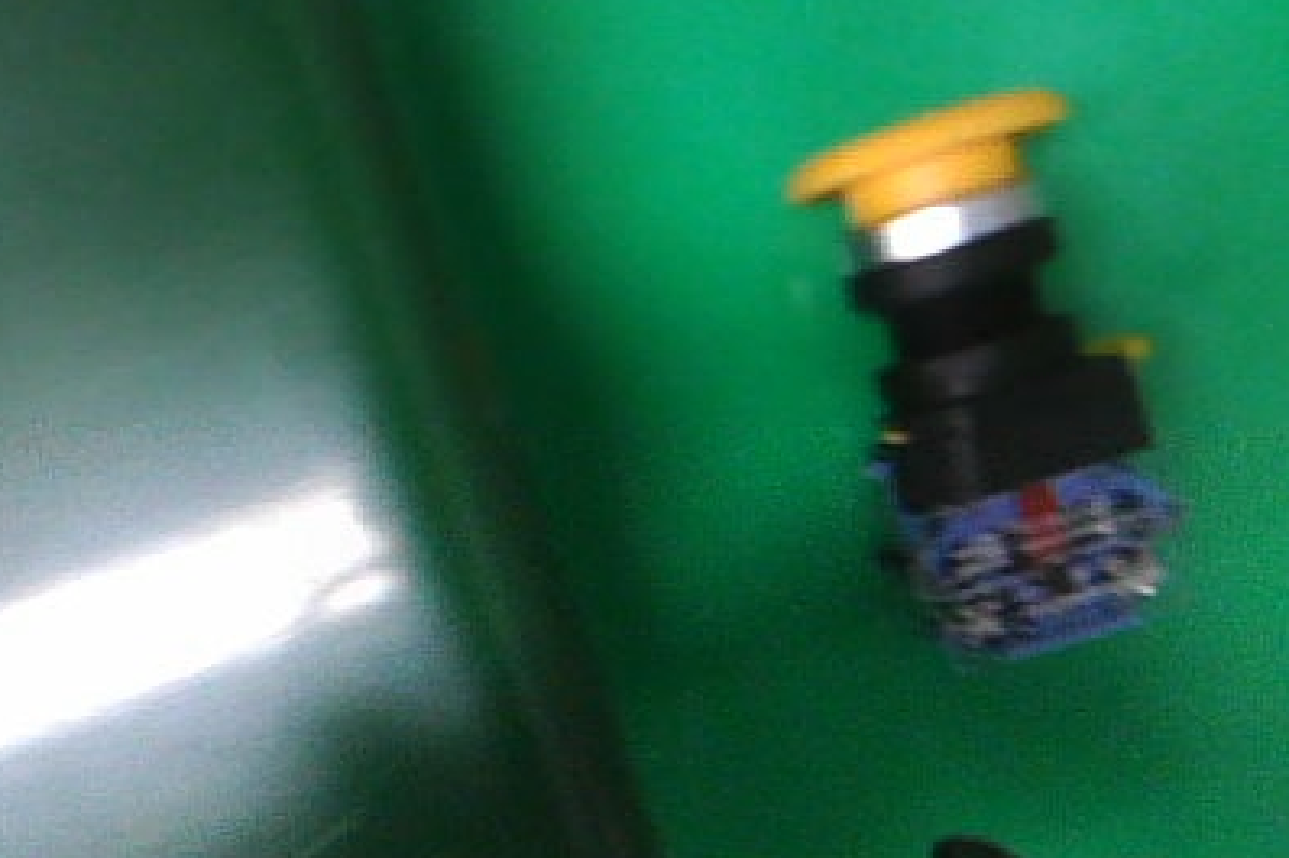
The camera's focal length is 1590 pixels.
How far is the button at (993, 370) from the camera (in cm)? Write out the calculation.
Real size ~ 7.5 cm
Endpoints: (926, 115), (1067, 647)
Apparent size = sqrt((1067 - 926)**2 + (647 - 115)**2) = 550 px
Distance = focal length * real size / apparent size = 1590 * 7.5 / 550 = 21.7 cm
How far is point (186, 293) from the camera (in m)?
0.187
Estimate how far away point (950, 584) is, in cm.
22.3
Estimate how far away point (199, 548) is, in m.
0.187
